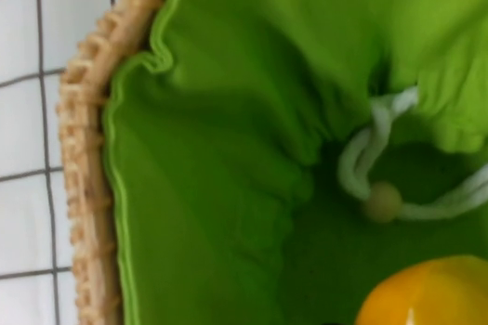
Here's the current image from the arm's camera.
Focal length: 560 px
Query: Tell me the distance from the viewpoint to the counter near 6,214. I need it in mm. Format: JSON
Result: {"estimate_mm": 281}
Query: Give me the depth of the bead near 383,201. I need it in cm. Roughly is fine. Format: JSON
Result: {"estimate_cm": 20}
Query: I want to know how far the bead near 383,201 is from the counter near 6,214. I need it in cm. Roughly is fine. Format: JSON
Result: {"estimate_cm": 19}
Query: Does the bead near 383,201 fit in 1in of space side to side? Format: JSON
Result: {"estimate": true}
